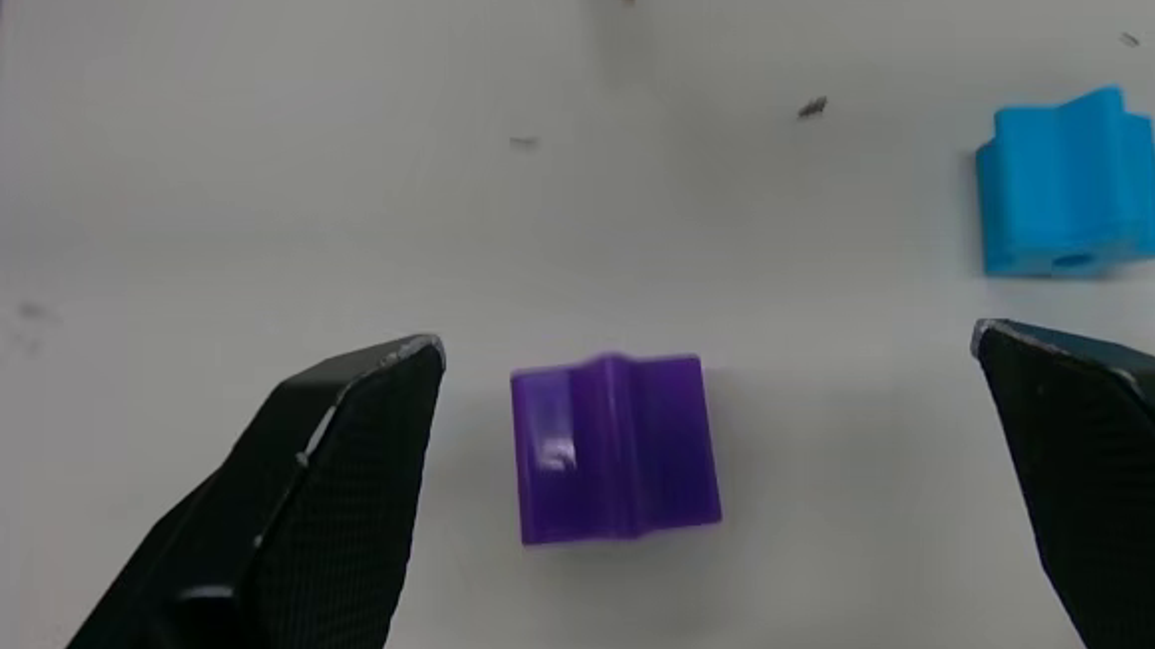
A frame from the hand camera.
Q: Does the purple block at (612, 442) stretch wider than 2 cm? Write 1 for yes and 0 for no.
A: 1
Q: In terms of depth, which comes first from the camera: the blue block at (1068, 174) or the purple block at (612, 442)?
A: The purple block
